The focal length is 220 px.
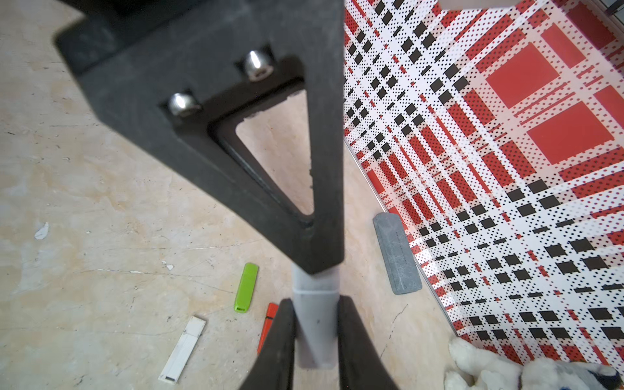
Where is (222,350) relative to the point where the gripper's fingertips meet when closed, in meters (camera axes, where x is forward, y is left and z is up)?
(0.162, 0.108, -0.124)

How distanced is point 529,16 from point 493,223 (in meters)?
0.345

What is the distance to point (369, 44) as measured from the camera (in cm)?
55.1

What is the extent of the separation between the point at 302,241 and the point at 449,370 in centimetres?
56.4

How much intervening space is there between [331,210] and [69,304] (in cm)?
29.3

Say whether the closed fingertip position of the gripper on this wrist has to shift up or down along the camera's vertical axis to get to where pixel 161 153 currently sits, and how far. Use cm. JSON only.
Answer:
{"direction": "up", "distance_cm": 6.0}

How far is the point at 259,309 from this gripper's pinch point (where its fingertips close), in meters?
0.239

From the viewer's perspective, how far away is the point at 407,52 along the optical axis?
0.495 meters

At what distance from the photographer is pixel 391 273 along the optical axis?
456mm

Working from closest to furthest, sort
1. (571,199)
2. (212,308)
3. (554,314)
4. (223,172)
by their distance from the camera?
(223,172), (212,308), (571,199), (554,314)

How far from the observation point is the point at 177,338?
24.1 centimetres

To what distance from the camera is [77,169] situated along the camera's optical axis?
10.15 inches

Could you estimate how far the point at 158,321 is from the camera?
0.238 m

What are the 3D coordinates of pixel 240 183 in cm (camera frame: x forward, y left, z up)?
(6.7, 2.2, 0.2)

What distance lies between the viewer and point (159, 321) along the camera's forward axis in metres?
0.239

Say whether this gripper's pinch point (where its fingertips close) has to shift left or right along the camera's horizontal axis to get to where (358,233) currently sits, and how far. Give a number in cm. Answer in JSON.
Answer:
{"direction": "right", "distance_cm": 9.7}

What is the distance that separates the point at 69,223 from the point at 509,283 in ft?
2.381

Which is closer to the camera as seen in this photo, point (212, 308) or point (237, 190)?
point (237, 190)

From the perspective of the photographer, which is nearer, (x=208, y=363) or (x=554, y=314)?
(x=208, y=363)

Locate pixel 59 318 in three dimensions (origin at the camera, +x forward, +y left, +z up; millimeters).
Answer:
(202, 236, -109)

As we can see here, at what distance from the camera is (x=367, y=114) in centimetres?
60.3

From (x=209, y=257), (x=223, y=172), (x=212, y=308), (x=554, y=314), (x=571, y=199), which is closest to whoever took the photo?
(x=223, y=172)

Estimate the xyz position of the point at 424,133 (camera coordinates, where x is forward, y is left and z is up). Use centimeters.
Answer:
(51.2, -25.9, 12.8)

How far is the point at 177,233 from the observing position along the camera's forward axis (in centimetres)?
28.6

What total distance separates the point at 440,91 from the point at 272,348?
54.9cm

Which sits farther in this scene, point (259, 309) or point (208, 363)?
point (259, 309)

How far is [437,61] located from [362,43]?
20.0cm
